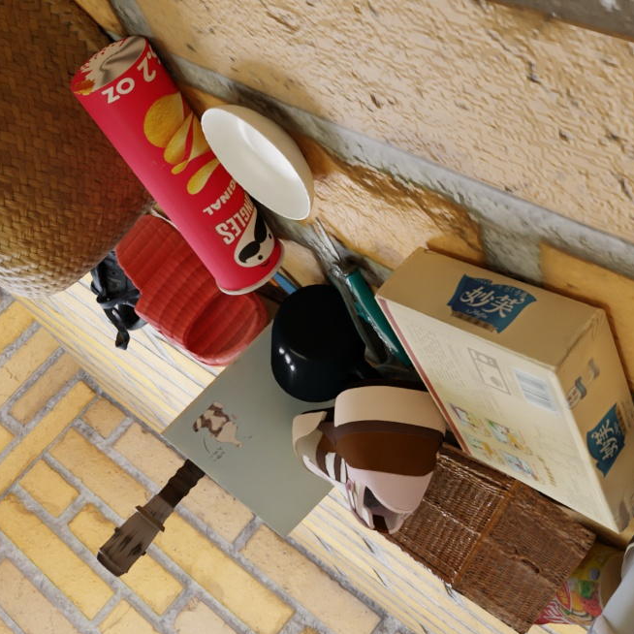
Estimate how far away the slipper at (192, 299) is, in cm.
94.1
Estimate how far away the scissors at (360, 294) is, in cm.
73.7
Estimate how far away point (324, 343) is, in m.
0.769
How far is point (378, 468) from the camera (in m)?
0.770
